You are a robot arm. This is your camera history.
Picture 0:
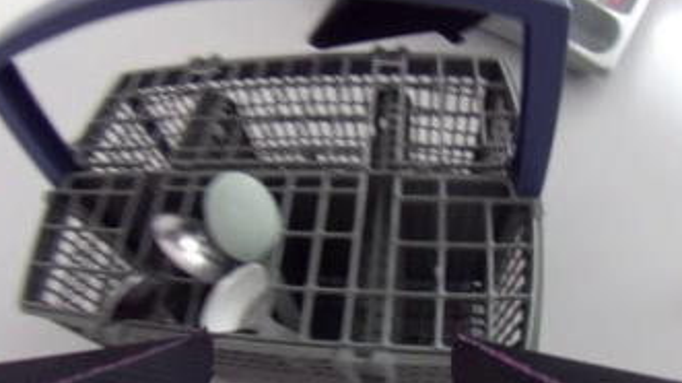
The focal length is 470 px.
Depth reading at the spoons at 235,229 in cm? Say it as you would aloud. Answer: seventeen centimetres
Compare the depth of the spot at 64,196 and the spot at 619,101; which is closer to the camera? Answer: the spot at 64,196
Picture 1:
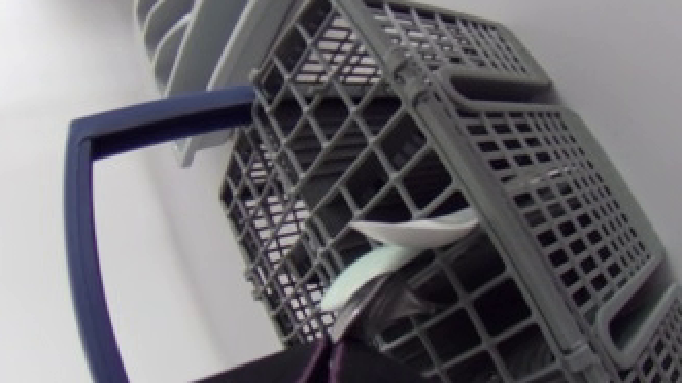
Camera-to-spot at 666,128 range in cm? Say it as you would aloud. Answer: seventeen centimetres
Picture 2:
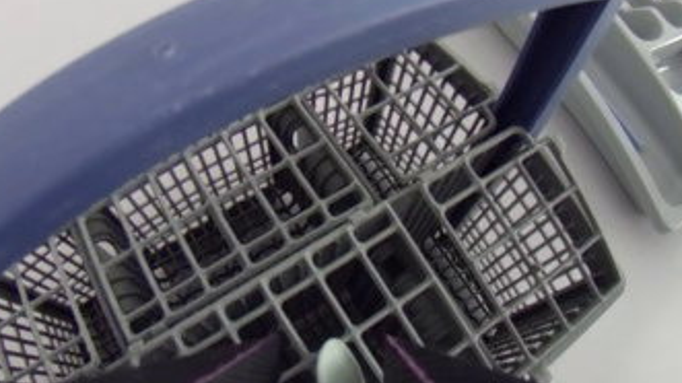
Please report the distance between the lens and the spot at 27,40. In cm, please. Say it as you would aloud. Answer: thirty-three centimetres
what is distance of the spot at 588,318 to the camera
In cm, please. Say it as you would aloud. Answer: thirteen centimetres
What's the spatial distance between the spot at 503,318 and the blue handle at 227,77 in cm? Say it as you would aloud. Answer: twelve centimetres
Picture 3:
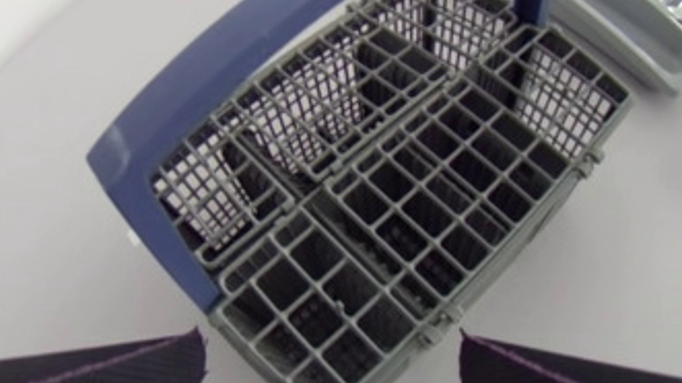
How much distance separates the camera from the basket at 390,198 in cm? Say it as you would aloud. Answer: twenty centimetres
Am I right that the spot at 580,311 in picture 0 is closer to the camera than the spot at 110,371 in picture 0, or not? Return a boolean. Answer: false
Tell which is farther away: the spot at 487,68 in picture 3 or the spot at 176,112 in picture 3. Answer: the spot at 487,68 in picture 3
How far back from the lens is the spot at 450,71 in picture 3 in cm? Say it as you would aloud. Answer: twenty-one centimetres
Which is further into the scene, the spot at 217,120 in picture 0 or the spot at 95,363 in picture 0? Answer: the spot at 217,120 in picture 0
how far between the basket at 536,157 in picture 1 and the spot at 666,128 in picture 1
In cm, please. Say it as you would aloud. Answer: eight centimetres
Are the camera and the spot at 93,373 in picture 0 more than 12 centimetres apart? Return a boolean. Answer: false
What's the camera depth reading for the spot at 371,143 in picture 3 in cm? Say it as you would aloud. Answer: twenty centimetres
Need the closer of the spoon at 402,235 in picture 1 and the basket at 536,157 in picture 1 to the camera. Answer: the spoon
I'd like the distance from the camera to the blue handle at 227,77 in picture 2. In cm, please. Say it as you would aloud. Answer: five centimetres
